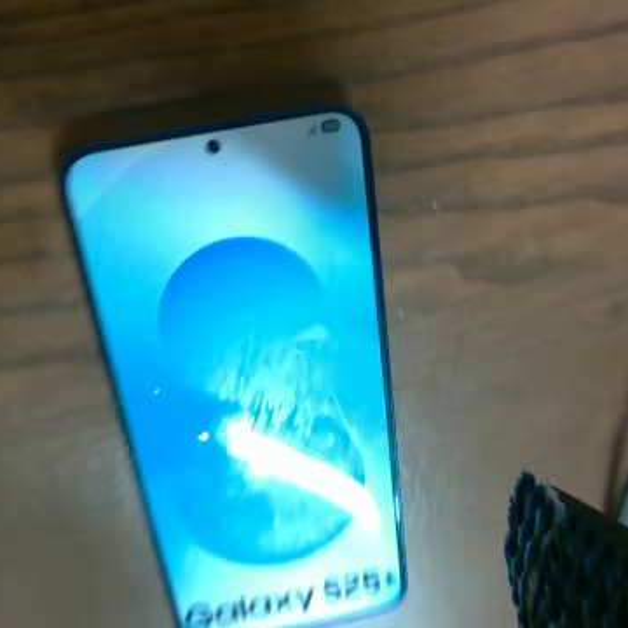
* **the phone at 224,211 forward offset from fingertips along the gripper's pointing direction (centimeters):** 6.3
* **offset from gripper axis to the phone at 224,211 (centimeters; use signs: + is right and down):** -0.4, -3.4
